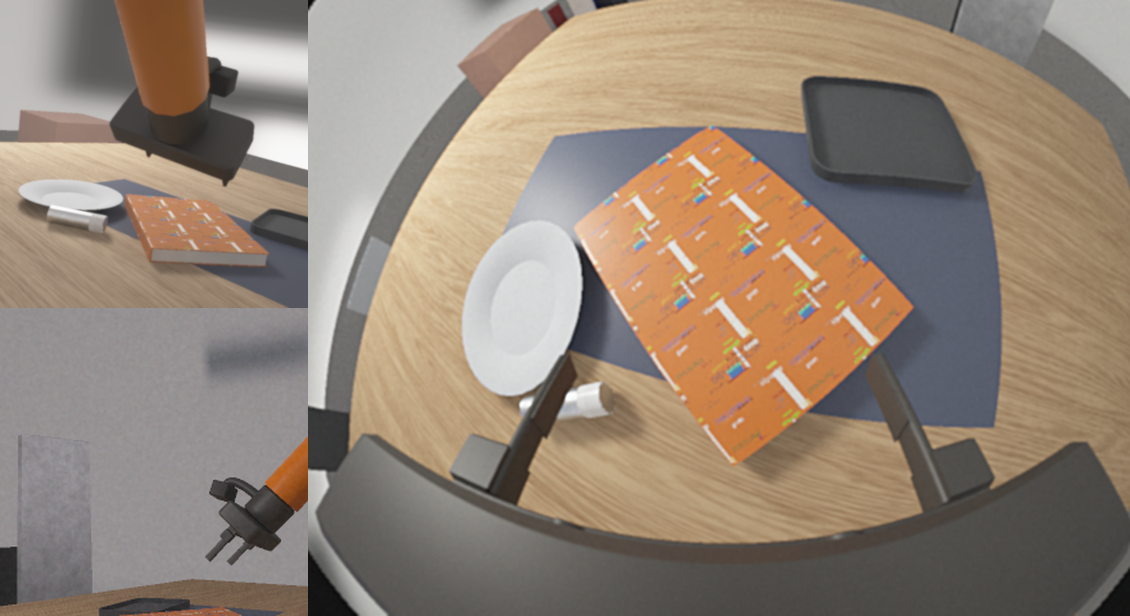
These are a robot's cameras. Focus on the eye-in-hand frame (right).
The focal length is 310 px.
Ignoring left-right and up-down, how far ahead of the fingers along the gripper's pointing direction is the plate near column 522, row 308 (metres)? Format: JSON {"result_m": 0.113}
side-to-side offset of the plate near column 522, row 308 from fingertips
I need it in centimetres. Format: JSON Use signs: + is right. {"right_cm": -16.4}
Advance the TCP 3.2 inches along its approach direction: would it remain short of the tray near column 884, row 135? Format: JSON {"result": true}
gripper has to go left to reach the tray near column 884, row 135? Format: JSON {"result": false}
